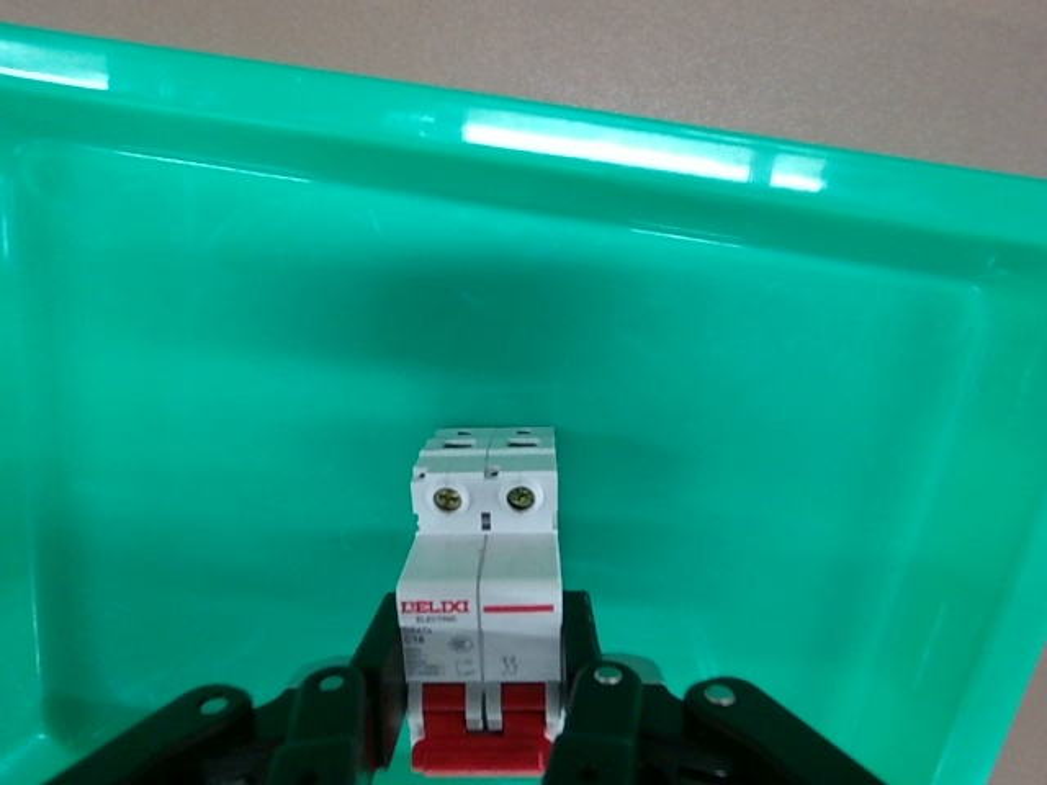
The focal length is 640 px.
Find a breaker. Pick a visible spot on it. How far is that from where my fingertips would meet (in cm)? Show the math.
Where the fingertips would meet: pixel (485, 625), depth ≈ 16.4 cm
Breaker: pixel (481, 587), depth ≈ 14.1 cm
Forward = object depth − fingertip depth = 14.1 − 16.4 = -2.3 cm
Right of the fingertips ≈ 0.1 cm
Down from the fingertips ≈ -1.7 cm
Straight-line distance = √(forward² + right² + down²) = √((-2.3)² + 0.1² + (-1.7)²) = 2.9 cm
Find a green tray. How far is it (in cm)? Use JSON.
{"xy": [274, 270], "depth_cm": 18.5}
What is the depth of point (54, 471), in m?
0.206
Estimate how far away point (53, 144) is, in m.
0.178
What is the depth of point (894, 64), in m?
0.164
